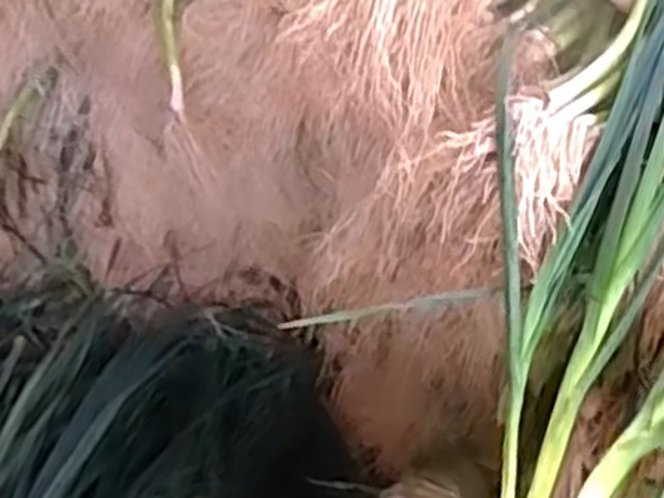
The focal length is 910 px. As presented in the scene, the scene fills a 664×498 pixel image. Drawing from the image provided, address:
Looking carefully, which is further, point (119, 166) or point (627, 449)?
point (119, 166)

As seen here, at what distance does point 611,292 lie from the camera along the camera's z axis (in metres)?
0.53

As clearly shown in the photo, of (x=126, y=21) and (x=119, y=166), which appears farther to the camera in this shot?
(x=119, y=166)

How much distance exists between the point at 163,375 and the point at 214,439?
0.270 ft

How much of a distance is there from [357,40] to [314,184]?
0.15 m

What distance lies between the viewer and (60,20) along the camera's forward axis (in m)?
0.85

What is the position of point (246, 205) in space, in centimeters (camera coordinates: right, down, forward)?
(-7.0, -3.9, 81.2)

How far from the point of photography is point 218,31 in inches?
28.34

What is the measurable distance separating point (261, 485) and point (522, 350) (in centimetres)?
45.5

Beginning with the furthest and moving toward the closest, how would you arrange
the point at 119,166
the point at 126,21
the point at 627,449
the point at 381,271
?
the point at 119,166, the point at 126,21, the point at 381,271, the point at 627,449

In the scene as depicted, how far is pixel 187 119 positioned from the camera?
73.9 centimetres

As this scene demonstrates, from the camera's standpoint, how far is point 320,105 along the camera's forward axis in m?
0.65

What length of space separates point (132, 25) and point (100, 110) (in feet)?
0.56

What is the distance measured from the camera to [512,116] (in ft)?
1.88

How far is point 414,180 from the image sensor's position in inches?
23.58

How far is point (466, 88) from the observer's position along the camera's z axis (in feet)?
2.00

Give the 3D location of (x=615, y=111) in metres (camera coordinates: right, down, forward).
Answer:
(0.191, -0.092, 0.590)

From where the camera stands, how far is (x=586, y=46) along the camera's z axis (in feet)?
2.11

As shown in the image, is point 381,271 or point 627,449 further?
point 381,271

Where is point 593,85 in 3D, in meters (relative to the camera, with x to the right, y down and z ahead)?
(0.178, -0.112, 0.600)

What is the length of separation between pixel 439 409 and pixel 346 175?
9.99 inches

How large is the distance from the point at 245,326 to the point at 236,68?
35.4 cm

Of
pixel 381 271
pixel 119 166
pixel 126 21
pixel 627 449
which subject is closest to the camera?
pixel 627 449
